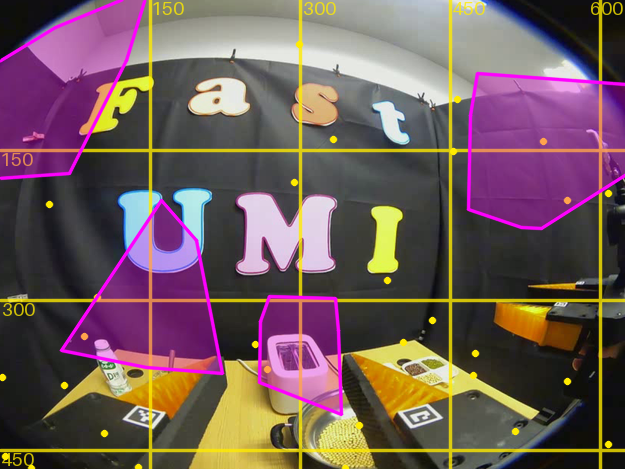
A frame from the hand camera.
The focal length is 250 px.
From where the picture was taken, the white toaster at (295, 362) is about 18.9 inches away.
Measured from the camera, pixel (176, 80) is 28.4 inches away.
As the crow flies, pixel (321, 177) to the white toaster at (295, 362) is 28.3 inches.
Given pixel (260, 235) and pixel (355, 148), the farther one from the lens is pixel (355, 148).
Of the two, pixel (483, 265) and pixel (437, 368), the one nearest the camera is pixel (437, 368).
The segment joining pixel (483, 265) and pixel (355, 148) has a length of 31.0 inches.
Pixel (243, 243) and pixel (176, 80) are 34.0 inches apart.
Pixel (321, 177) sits 35.8 inches from the camera.
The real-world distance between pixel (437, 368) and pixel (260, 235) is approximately 30.1 inches.
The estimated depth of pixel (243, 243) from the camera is 31.6 inches.
